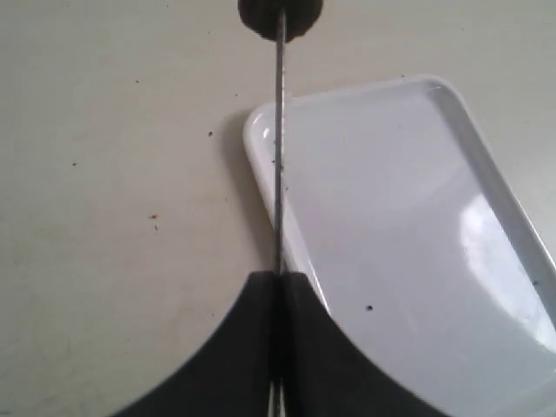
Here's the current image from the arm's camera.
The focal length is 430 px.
What's the depth of the surface at (297, 58) in this frame? Give it in m. Leave out the unit.
0.350
Where along the depth axis is the surface at (244, 131), counting from the camera? Give it in m. Leave out the unit.
0.303
What's the depth of the surface at (237, 216) in this frame? Give it in m. Leave out the unit.
0.284
